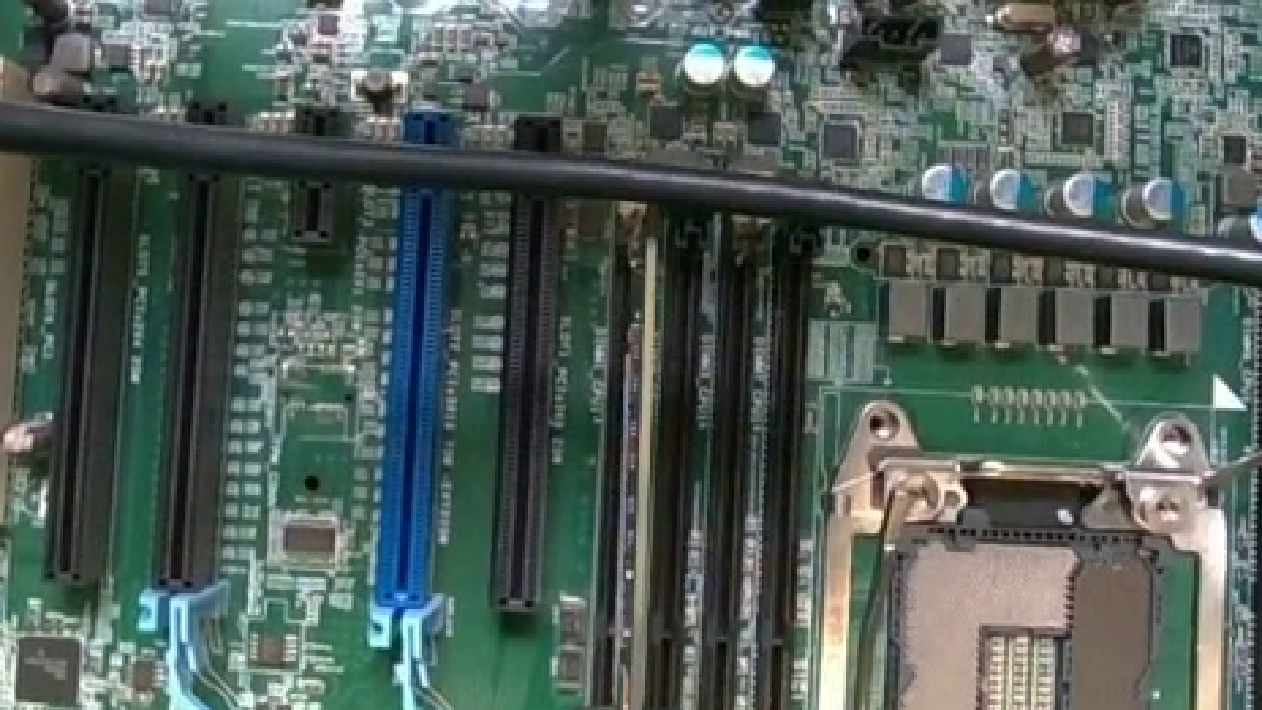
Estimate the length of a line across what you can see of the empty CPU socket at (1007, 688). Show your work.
Real span ≈ 4.7 cm
Edges: (888, 685), (1138, 693)
Span in the image = √((1138 − 888)² + (693 − 685)²) = 250 px
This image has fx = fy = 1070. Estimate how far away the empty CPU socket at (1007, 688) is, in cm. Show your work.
Depth = focal length × real span / span in the image = 1070 × 4.7 / 250 = 20.1 cm
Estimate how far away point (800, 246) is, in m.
0.195
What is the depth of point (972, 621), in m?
0.199
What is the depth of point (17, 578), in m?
0.201
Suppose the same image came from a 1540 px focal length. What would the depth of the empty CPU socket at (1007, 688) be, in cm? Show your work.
Depth = focal length × real span / span in the image = 1540 × 4.7 / 250 = 29.0 cm
